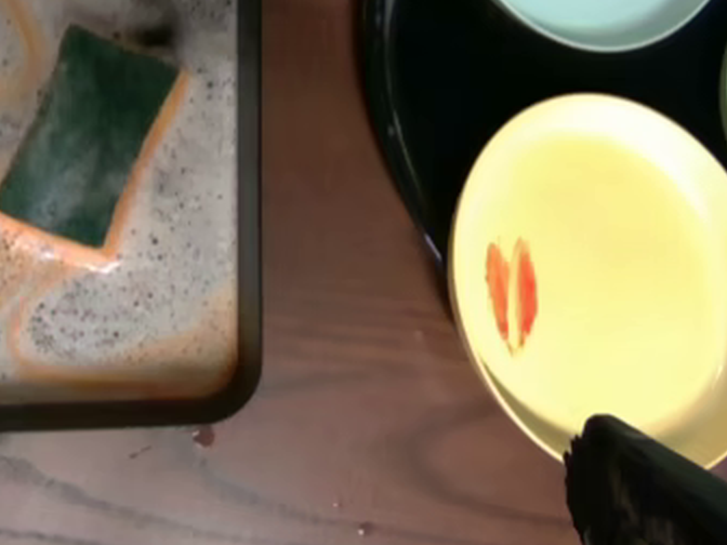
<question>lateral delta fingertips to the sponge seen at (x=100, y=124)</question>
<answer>left 6.9 cm</answer>
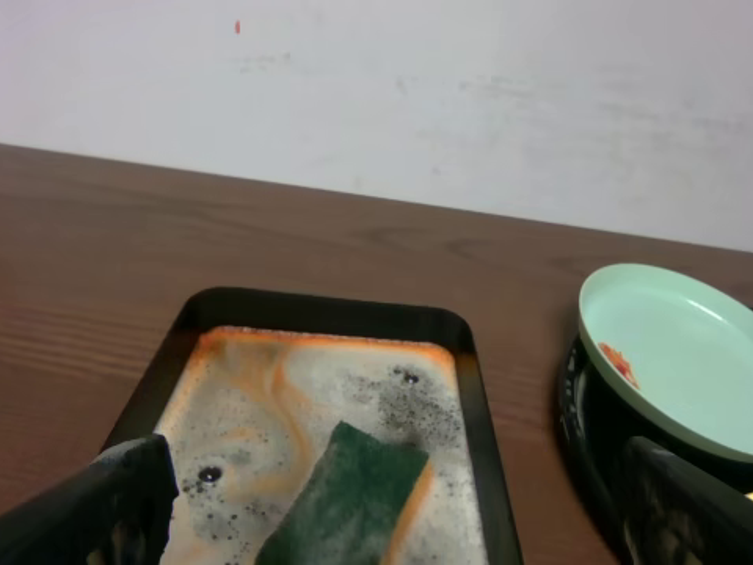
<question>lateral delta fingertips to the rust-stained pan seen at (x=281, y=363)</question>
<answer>left 7.3 cm</answer>
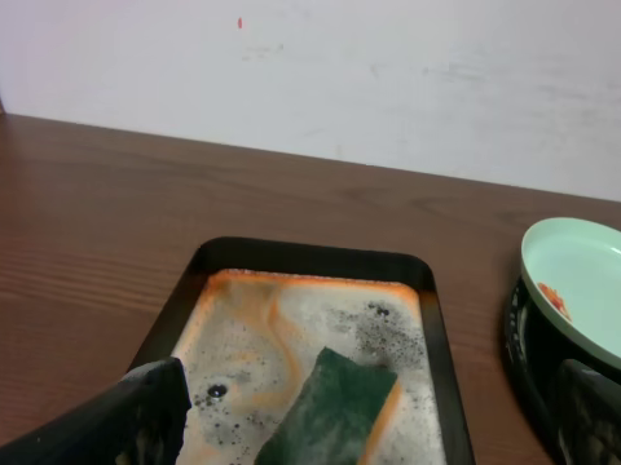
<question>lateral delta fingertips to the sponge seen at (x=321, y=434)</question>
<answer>left 2.5 cm</answer>
